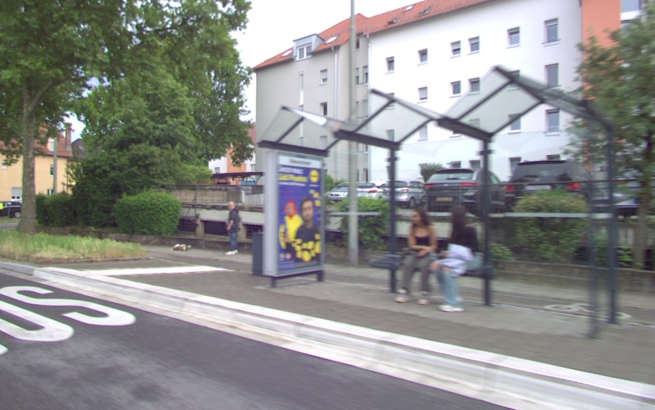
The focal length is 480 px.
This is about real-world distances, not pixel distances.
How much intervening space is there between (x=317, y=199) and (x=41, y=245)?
7582 millimetres

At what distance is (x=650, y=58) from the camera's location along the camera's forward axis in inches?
363

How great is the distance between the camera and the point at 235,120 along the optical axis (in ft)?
129

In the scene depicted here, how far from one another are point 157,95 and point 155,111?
0.89 m

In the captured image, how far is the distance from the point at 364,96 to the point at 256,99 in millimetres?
10861

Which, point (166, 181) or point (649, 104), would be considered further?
point (166, 181)

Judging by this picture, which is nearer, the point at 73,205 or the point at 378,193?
the point at 378,193

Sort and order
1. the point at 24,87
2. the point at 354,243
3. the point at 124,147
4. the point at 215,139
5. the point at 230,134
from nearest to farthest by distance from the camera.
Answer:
the point at 354,243, the point at 24,87, the point at 124,147, the point at 230,134, the point at 215,139

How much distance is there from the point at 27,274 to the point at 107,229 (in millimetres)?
13601

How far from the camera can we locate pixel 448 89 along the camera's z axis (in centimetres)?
3340

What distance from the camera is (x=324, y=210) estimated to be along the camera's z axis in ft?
28.6

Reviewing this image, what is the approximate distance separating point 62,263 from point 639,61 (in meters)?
12.3

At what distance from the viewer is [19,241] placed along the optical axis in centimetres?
1255

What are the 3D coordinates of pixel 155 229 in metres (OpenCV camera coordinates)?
(-6.90, 0.98, 18.67)

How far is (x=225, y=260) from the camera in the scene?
13701 mm

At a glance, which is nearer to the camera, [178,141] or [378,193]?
[378,193]

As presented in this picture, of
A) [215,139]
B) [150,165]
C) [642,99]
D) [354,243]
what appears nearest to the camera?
[642,99]

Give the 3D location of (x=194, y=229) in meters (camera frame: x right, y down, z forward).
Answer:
(-5.60, 1.01, 19.71)

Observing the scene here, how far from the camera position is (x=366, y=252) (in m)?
12.8

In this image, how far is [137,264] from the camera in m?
10.9

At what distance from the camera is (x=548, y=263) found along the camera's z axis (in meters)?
10.2

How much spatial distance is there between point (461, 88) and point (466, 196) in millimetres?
21028

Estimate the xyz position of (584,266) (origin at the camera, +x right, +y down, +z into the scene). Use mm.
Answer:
(4972, 1155, 9819)
